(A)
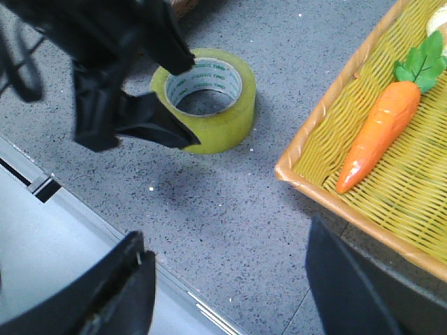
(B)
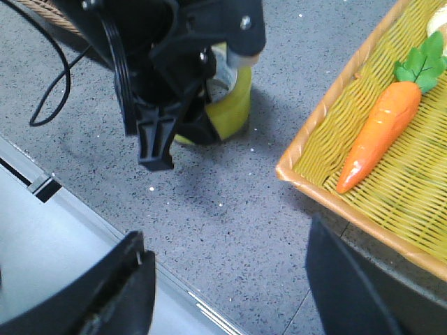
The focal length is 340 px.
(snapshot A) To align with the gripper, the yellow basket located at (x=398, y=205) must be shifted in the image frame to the left.
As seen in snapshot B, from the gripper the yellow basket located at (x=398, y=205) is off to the right.
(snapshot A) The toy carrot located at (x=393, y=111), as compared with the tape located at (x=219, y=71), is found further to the right in the image.
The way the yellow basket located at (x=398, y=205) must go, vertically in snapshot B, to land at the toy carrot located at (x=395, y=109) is up.
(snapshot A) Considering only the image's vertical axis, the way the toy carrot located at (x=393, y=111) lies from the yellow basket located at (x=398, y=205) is up.
